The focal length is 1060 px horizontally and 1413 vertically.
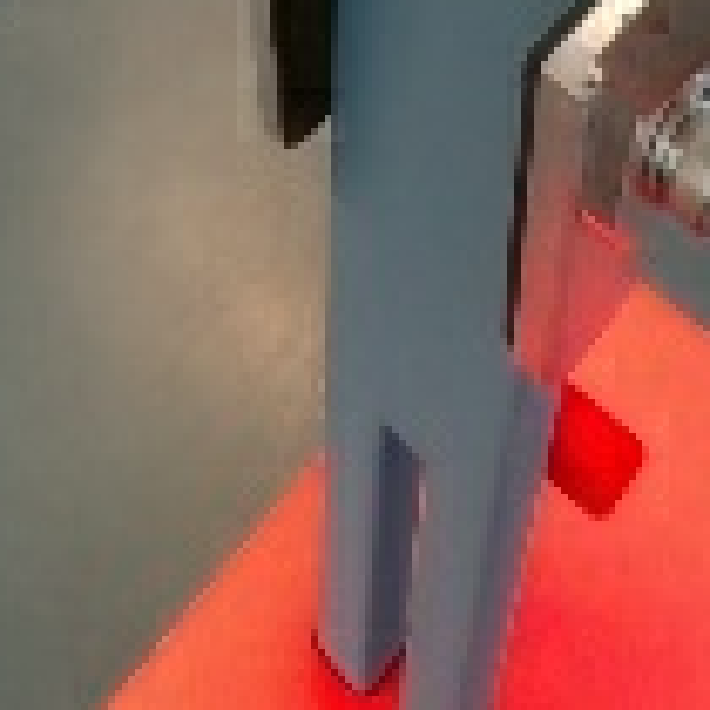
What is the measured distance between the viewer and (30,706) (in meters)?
0.29

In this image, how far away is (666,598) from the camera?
0.25 metres

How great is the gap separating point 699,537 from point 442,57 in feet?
0.52

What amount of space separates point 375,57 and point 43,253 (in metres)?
0.25

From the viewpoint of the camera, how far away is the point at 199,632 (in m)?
0.24

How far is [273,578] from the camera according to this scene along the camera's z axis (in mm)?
250

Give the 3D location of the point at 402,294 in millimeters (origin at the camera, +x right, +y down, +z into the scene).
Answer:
(7, -7, 156)

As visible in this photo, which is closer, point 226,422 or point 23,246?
point 226,422

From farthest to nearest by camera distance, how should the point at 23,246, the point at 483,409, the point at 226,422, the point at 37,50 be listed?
the point at 37,50
the point at 23,246
the point at 226,422
the point at 483,409

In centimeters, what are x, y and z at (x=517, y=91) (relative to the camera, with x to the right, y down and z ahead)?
(1.9, -2.3, 12.4)

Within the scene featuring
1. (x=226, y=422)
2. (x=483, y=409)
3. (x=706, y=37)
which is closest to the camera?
(x=706, y=37)

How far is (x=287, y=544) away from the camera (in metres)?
0.26

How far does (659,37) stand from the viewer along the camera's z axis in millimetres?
108

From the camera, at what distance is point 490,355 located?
147mm

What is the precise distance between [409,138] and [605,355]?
0.518 ft

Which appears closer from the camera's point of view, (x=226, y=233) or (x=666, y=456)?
(x=666, y=456)

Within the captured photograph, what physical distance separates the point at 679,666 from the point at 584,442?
0.200 ft

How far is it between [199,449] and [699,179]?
9.51 inches

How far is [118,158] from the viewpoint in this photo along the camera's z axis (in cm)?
39.2

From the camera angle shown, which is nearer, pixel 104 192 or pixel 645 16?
pixel 645 16

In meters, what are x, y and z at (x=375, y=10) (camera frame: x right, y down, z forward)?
(0.003, -0.033, 0.137)

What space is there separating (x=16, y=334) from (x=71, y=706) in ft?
0.35

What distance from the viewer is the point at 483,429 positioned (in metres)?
0.15
